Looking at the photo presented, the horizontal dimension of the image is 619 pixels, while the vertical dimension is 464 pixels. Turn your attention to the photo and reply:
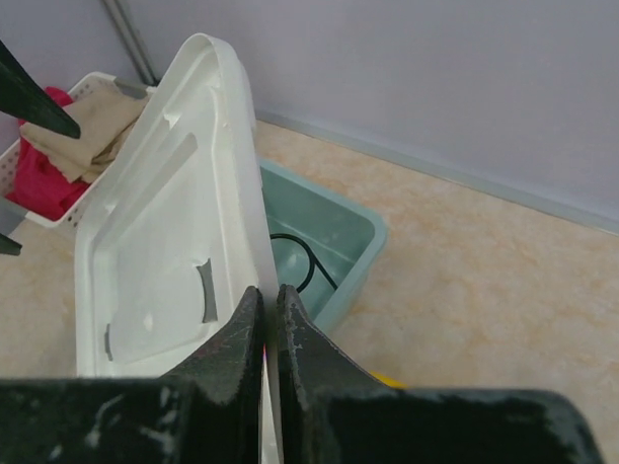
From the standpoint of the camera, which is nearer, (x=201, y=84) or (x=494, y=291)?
(x=201, y=84)

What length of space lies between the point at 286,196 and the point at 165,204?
30.4 centimetres

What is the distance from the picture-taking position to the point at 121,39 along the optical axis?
2.688ft

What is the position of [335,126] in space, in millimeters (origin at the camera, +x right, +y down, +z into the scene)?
(43, -178, 742)

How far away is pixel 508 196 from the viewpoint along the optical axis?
0.643 metres

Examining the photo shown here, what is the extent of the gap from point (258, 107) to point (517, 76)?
1.461ft

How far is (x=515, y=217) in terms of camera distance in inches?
24.48

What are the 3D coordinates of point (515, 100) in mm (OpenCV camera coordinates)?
(252, -161, 549)

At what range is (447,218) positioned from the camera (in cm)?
63.3

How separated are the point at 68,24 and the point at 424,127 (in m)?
0.620

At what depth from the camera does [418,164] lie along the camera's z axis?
692 mm

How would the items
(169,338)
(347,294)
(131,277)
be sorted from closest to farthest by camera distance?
(169,338), (131,277), (347,294)

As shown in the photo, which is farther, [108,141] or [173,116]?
[108,141]

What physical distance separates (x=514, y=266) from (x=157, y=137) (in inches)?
19.63

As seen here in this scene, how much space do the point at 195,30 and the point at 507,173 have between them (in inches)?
21.84

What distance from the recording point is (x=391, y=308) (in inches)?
22.42

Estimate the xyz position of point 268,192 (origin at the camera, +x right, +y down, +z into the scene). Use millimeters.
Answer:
(-53, -50, 568)

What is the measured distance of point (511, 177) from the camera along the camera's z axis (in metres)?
0.643

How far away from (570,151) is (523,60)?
0.458ft

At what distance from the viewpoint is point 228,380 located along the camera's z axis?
0.240 ft

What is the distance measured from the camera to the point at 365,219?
47.6 centimetres

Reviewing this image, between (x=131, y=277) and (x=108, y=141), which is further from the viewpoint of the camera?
(x=108, y=141)

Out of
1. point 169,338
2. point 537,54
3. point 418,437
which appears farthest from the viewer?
point 537,54
